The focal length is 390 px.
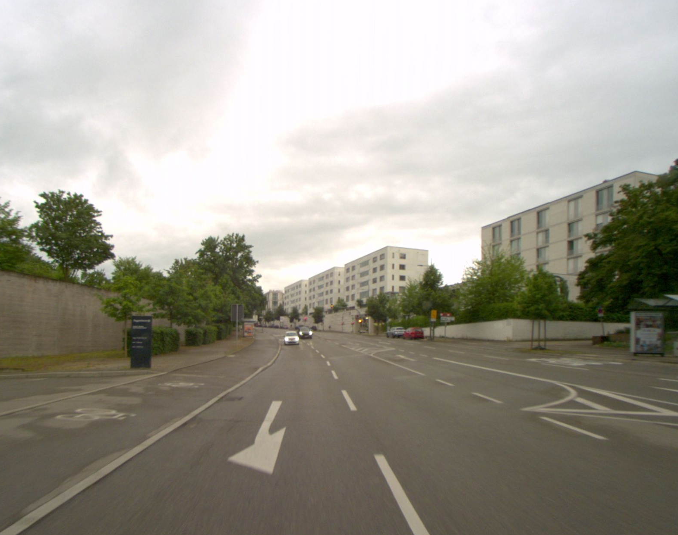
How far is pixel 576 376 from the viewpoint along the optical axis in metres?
14.3

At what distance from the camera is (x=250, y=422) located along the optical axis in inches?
280

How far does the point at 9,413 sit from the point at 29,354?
16967 mm

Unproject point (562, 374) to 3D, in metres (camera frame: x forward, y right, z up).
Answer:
(14.79, 7.84, -3.94)

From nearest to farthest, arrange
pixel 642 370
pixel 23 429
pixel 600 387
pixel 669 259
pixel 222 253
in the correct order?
pixel 23 429 < pixel 600 387 < pixel 642 370 < pixel 669 259 < pixel 222 253

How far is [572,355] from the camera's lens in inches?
887

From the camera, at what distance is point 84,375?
41.3ft

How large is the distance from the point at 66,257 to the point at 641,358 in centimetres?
3214

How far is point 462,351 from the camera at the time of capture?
28687 millimetres

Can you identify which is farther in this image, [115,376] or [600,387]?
[115,376]

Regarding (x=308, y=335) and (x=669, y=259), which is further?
(x=308, y=335)

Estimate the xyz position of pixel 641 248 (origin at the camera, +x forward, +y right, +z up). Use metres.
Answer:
(29.84, 19.76, 0.88)

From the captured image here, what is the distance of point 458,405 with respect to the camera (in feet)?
29.5

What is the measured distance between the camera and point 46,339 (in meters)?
20.7

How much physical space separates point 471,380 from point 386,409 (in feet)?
19.2

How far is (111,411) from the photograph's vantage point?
7.45 m

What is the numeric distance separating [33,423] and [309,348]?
30674 mm

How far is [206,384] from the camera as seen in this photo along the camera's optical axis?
39.4 ft

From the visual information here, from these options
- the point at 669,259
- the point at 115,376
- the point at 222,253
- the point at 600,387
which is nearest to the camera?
the point at 600,387

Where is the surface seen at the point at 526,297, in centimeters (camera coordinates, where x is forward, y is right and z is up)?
(2818, 1218, -225)

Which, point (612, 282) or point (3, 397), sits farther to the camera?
point (612, 282)

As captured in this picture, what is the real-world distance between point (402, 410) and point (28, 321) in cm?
2197

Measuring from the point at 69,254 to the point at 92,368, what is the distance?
44.9 ft
